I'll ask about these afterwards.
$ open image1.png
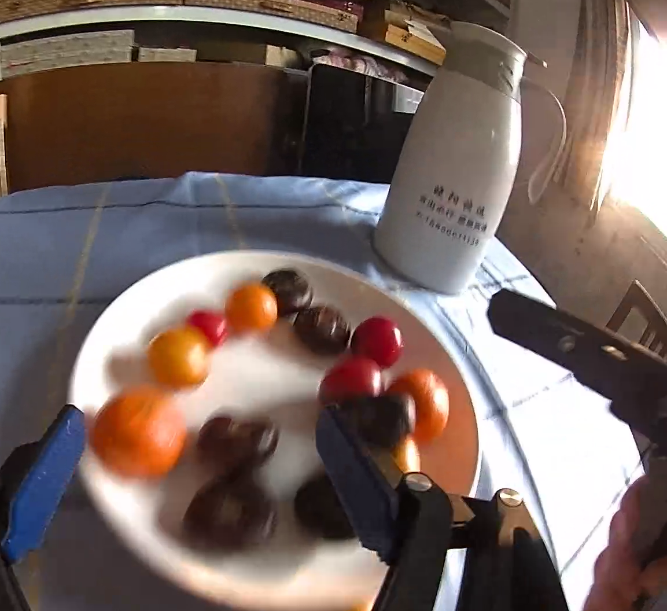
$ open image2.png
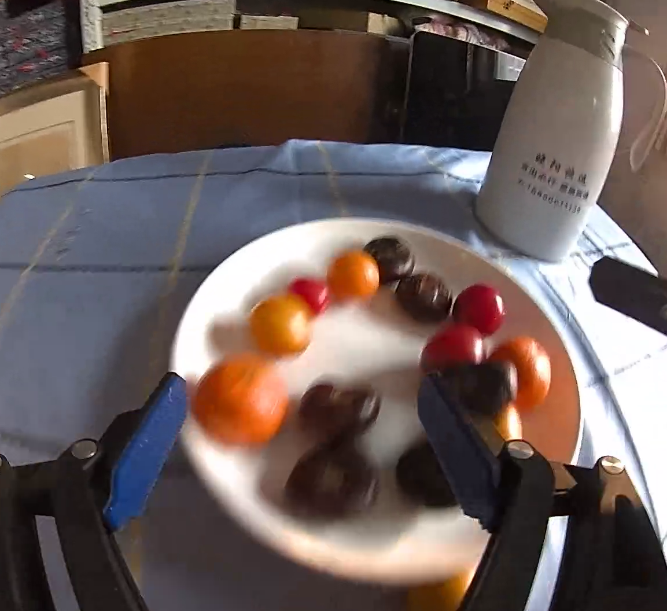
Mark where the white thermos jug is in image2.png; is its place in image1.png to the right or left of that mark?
Left.

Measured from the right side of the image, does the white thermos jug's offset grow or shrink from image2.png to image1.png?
Grow.

